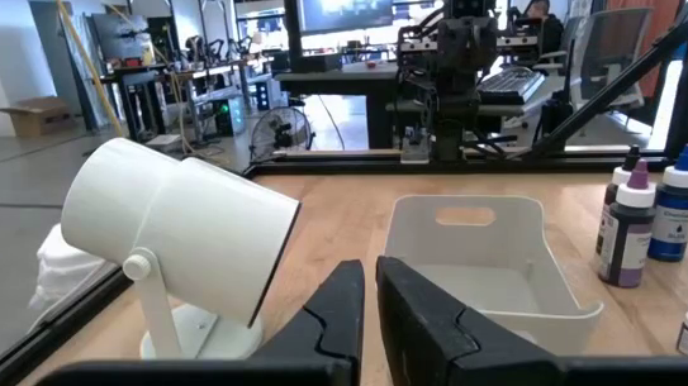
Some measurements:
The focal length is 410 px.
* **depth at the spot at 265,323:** 38 centimeters
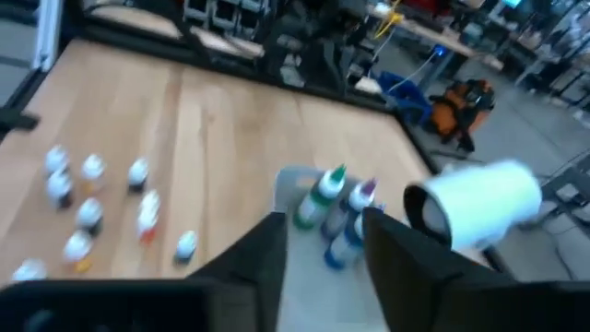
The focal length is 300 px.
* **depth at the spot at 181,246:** 31 centimeters
